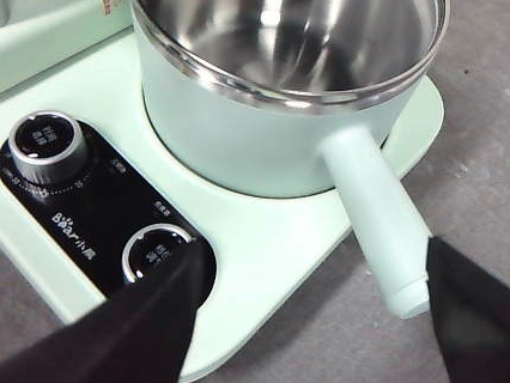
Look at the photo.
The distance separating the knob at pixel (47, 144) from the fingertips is 19 cm.
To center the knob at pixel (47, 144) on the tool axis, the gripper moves 13 cm to the left and 3 cm down.
